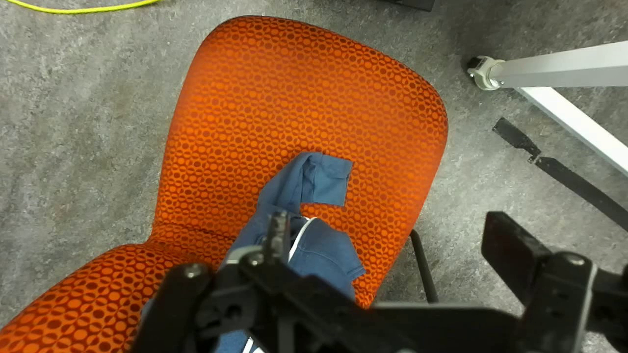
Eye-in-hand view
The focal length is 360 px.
larger camera distance the seat @ (x=295, y=93) or pixel (x=473, y=313) = seat @ (x=295, y=93)
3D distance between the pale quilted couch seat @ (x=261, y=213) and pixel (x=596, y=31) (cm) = no pale quilted couch seat in this image
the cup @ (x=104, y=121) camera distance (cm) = not visible
